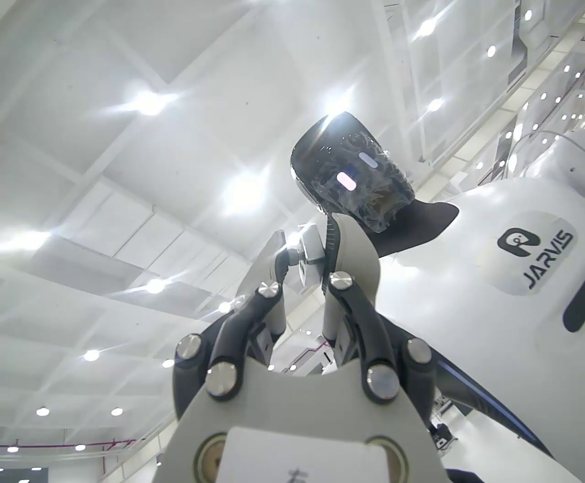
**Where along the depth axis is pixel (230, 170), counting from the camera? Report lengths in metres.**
3.45 m

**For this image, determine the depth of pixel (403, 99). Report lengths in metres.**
3.83 m

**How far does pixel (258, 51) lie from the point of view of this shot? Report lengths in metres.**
2.80 m

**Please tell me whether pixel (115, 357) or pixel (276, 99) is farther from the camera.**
pixel (115, 357)

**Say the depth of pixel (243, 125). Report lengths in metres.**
3.21 m

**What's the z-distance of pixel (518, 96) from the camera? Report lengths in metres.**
4.39 m

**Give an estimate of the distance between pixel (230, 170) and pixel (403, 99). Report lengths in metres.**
3.26 m

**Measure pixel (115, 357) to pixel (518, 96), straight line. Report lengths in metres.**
9.72 m

